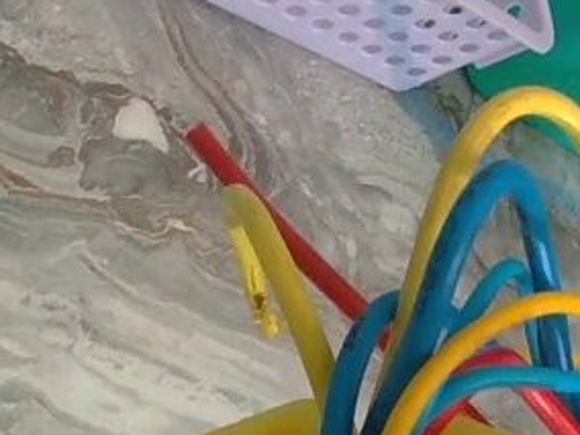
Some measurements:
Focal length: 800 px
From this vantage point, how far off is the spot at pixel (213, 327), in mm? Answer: 277 mm.
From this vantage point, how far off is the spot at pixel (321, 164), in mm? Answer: 337 mm.
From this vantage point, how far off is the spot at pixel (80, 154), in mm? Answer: 260 mm.
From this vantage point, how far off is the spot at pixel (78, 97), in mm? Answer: 265 mm.
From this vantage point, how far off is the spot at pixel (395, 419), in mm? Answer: 68 mm.
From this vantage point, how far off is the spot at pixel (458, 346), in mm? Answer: 69 mm.
